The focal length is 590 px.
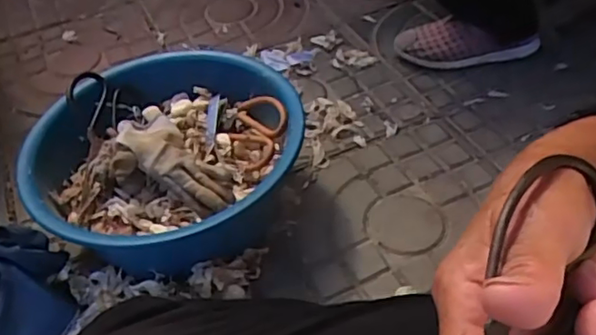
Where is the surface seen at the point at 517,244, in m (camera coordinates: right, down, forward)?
(0.077, 0.027, 0.210)

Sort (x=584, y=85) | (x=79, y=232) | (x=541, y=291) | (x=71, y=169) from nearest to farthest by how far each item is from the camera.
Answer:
(x=541, y=291) → (x=79, y=232) → (x=71, y=169) → (x=584, y=85)

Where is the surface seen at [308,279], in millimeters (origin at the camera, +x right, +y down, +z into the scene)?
(12, 132, 700)

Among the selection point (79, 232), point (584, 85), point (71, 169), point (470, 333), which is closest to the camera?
point (470, 333)

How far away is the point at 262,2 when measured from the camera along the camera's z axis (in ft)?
3.44

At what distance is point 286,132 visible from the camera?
2.305ft

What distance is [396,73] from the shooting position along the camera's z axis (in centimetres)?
90.2

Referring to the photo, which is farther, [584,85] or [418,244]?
[584,85]

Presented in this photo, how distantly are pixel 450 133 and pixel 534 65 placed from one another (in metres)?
0.19

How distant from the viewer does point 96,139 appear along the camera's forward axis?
0.74 m

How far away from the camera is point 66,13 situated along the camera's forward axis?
3.623ft

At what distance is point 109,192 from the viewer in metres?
0.70

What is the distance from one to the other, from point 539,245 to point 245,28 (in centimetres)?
86.3

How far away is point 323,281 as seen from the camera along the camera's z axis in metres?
0.70

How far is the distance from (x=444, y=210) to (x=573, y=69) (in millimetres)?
326

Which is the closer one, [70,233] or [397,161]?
[70,233]

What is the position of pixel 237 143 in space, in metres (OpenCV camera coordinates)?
(-0.076, -0.030, 0.741)

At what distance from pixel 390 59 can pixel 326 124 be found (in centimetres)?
17.1

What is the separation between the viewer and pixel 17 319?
648 mm

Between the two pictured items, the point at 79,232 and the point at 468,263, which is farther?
the point at 79,232

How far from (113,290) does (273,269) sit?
19.0cm

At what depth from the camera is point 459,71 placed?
89.3cm

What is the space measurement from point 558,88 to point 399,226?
336 millimetres
